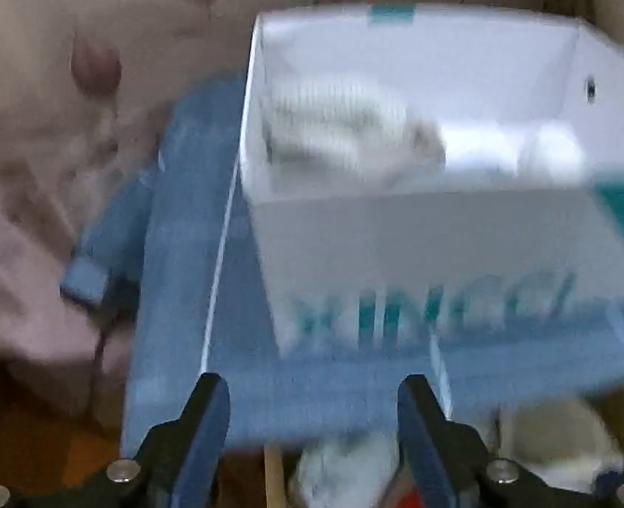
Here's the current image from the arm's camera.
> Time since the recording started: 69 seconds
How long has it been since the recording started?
It has been 69 seconds since the recording started.
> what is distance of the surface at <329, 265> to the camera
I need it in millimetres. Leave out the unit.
199
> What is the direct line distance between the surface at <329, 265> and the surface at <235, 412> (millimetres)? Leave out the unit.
91
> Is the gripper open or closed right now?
The gripper is open, with a gap between its two fingers.
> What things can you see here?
A white box with pale items inside, a blue surface, floral fabric and black gripper fingers.
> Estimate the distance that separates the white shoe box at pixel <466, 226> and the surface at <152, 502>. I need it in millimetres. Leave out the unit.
163
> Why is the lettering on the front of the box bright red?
The lettering on the front of the box is actually teal green, not red.
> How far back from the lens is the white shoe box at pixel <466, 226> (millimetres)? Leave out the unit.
187
